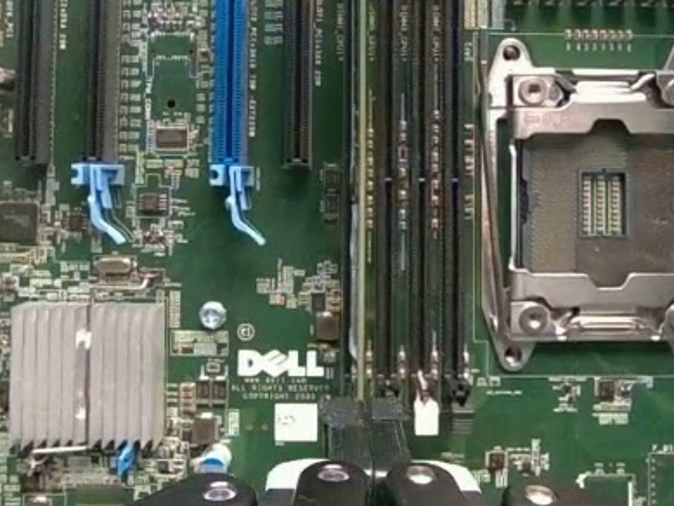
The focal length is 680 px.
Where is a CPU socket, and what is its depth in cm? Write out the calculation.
Pixel: (605, 212)
Opposite edges: (609, 71), (609, 340)
Apparent size = 340 − 71 = 269 px
Physical size ≈ 8.3 cm
Distance = focal length × physical size / apparent size = 680 × 8.3 / 269 = 21.0 cm
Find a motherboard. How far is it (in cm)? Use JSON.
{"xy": [362, 82], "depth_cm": 20.6}
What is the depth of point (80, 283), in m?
0.213
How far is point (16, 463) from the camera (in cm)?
21.0
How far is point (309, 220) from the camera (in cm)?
21.5
